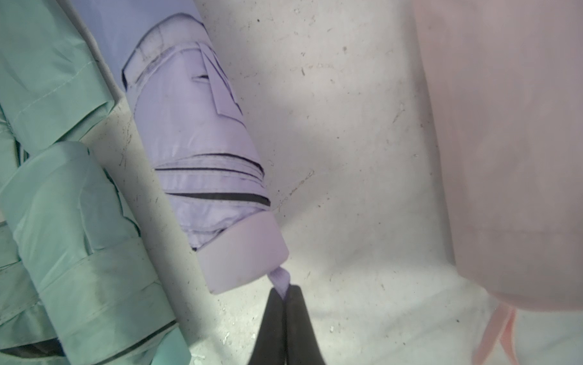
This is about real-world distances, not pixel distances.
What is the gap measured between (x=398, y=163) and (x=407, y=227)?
0.036 meters

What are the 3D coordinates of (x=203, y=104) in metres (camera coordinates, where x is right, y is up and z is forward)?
(-0.041, 0.033, 0.098)

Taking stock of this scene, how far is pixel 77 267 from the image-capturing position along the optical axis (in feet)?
0.385

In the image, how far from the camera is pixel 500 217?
93mm

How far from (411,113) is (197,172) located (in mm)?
128

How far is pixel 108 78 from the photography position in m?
0.170

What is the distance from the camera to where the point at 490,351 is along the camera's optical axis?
12.7 cm

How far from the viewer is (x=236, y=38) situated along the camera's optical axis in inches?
6.08

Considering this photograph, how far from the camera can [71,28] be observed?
166 mm

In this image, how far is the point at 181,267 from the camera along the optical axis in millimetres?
157

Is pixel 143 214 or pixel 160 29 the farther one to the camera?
pixel 143 214

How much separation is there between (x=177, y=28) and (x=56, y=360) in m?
0.215

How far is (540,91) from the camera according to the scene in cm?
8.7

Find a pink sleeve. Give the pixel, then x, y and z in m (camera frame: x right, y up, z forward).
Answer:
(513, 153), at (0.089, 0.011, 0.090)

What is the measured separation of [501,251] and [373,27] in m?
0.133

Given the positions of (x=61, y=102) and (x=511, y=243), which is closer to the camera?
(x=511, y=243)

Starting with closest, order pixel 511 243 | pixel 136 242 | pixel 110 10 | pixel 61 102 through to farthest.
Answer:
1. pixel 511 243
2. pixel 110 10
3. pixel 136 242
4. pixel 61 102

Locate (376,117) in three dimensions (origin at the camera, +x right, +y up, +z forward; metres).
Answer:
(0.053, 0.039, 0.139)

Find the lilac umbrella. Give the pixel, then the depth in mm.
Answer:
(199, 137), 96 mm
